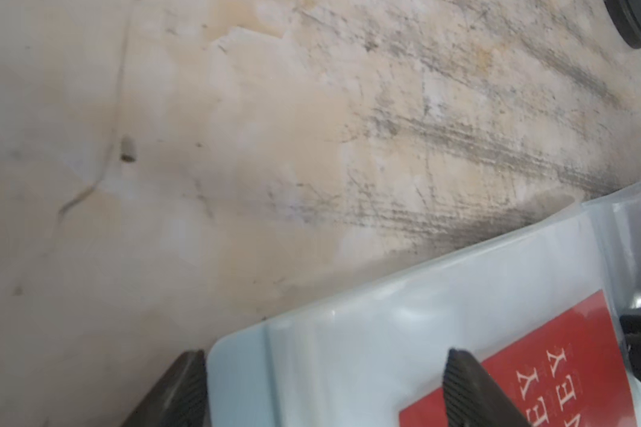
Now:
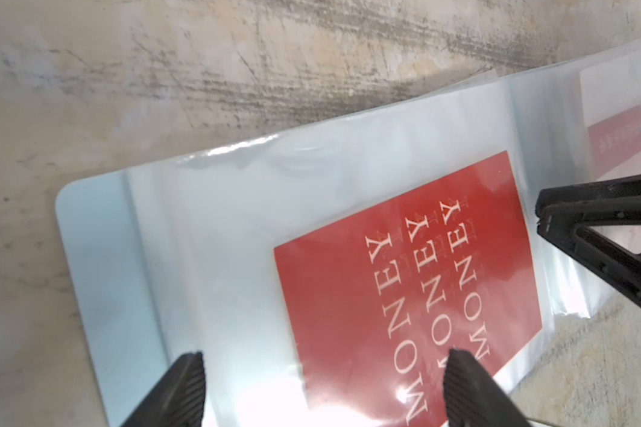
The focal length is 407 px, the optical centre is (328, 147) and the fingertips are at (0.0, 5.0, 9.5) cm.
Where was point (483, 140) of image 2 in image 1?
[579, 280]
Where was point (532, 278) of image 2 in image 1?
out of view
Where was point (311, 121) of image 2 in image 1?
[450, 253]
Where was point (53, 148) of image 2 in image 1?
[296, 271]
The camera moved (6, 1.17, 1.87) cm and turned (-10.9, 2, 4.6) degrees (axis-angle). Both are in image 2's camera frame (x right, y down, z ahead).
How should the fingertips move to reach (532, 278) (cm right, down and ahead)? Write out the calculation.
Same point in image 1: out of view, so can't triangulate
Depth by eye ≈ 21.1 cm
Right of the camera ≈ 10.6 cm
Down from the camera ≈ 6.4 cm
Offset = (right, down, depth) - fingertips = (10.6, 6.4, 21.1) - (0.0, 5.0, 9.5) = (10.6, 1.4, 11.6) cm
Between the fingers? no
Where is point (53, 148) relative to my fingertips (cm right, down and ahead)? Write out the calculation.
Same point in image 1: (296, 271)
Lens distortion: small
Corrected for the turn = (296, 271) rotated by (10.9, -2, -4.6) degrees = (290, 193)
Parallax in x = 290 - 53 = 237 px
Pixels from centre = 290 - 328 = -38 px
Depth = (focal length · move right - pixels from centre · move ahead) / parallax = (407 · 6 - (-38) · 1.87) / 237 = (2442 - (-71.06)) / 237 = 2513.06 / 237 = 10.6 cm
Right of the camera = (x - centre x) · depth / focal length = (53 - 328) · 10.6 / 407 = -7.2 cm
Down from the camera = (y - centre y) · depth / focal length = (148 - 147) · 10.6 / 407 = 0.0 cm
Offset = (right, down, depth) - fingertips = (-7.2, 0.0, 10.6) - (0.0, 5.0, 9.5) = (-7.2, -5.0, 1.1) cm
Between the fingers? no
